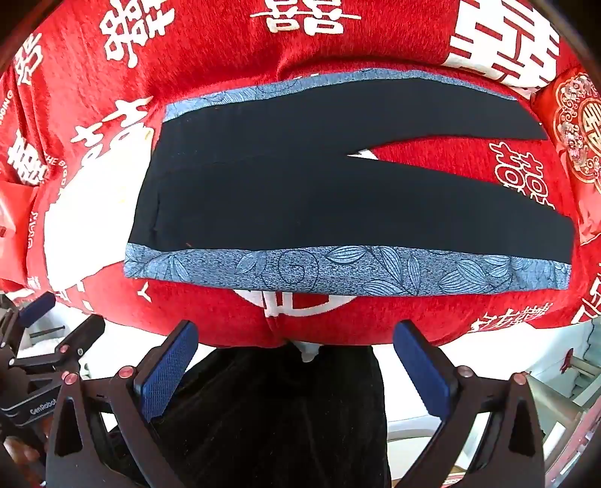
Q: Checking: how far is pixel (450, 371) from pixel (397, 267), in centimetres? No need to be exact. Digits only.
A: 22
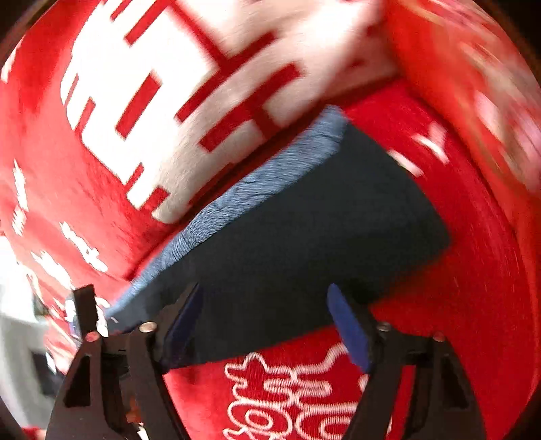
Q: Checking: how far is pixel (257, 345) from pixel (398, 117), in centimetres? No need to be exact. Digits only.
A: 27
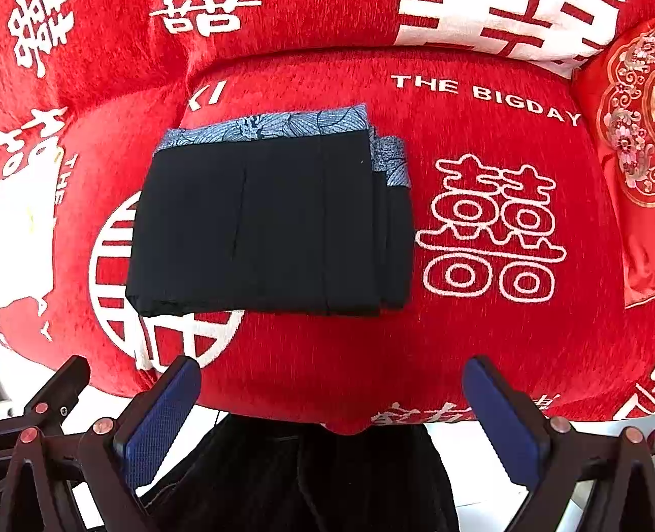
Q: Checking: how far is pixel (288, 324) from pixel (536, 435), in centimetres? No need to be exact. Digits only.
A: 29
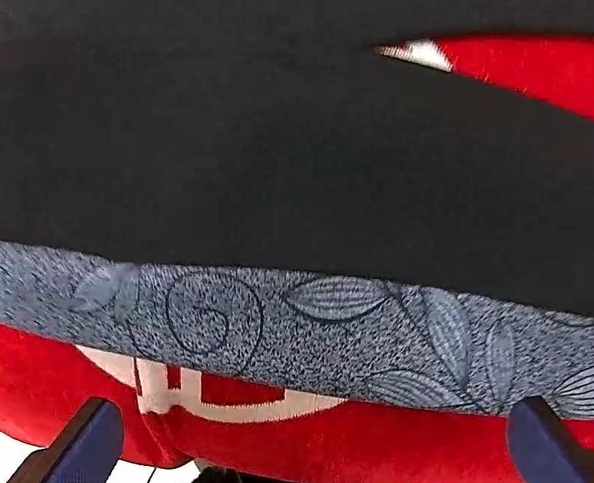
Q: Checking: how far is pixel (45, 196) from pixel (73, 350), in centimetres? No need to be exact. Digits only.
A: 10
